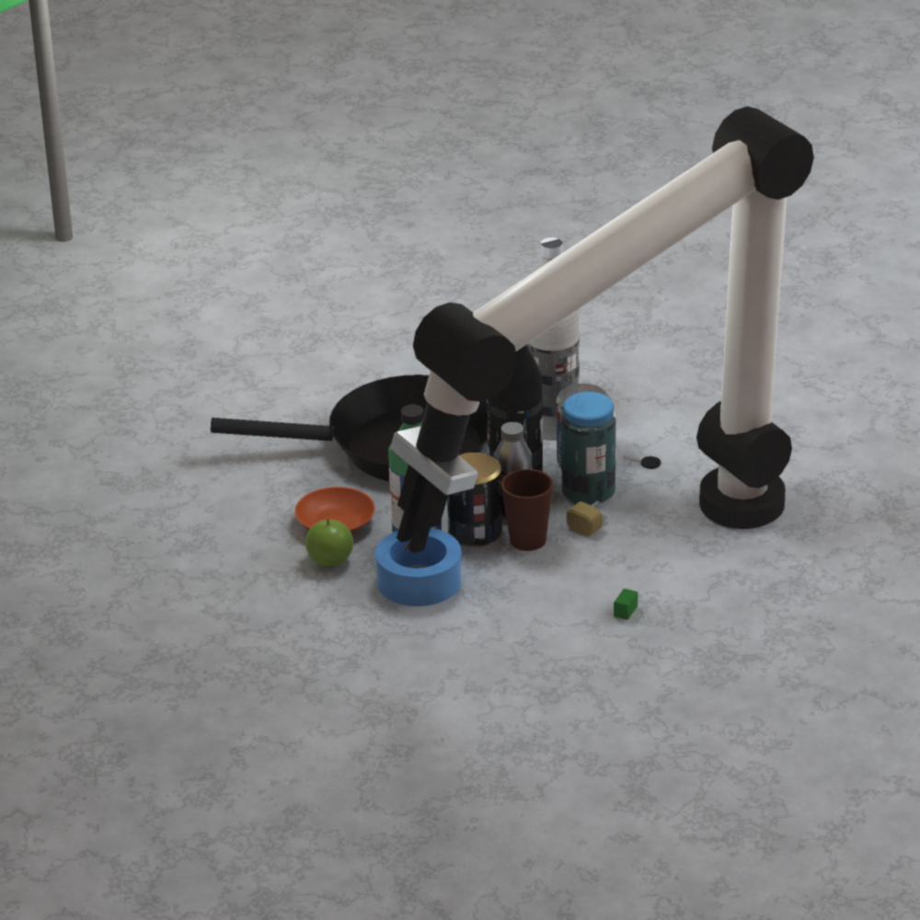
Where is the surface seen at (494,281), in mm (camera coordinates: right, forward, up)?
(54, 4620, 278)

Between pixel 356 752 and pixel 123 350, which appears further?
pixel 123 350

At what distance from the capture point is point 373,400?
14.095 feet

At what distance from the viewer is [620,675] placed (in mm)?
3783

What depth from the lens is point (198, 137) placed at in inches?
198.67

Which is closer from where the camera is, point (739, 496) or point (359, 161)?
point (739, 496)

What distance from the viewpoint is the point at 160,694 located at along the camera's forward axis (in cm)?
377.4

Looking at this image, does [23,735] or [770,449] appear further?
[770,449]

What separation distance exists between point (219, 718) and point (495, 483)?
52.1 cm

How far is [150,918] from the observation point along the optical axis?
342.5 centimetres

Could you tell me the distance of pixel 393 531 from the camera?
4.028 metres

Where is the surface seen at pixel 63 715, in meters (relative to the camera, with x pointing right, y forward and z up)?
(-0.499, 3.742, -0.321)

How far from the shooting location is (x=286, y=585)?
396.2cm

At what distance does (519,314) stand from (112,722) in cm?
72.5

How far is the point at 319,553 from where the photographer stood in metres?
3.963

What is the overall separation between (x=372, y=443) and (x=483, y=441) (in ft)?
0.525

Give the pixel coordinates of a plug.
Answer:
[585, 518]

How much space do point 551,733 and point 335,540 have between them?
0.454 metres
